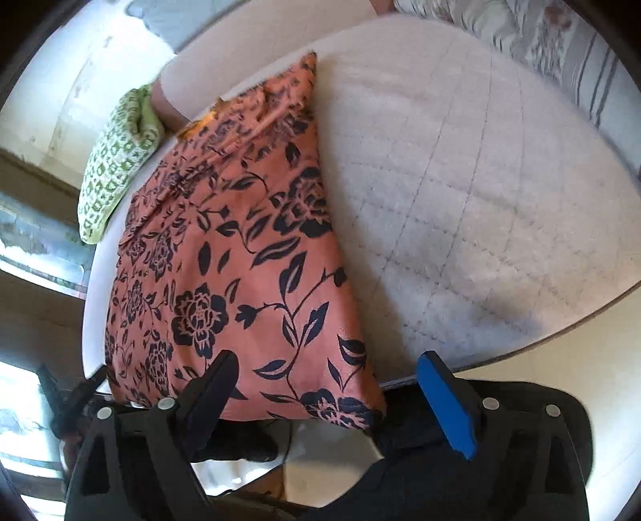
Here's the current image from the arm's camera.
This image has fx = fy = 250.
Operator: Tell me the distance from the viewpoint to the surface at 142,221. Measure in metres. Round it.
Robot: 0.37 m
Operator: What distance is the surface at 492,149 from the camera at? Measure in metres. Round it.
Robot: 0.15 m
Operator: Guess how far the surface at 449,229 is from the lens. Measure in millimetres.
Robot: 155 mm
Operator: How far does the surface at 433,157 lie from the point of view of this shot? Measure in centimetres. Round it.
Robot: 17 cm
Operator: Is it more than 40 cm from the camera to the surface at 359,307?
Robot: Nope
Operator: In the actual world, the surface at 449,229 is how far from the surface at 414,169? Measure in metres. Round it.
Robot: 0.06 m
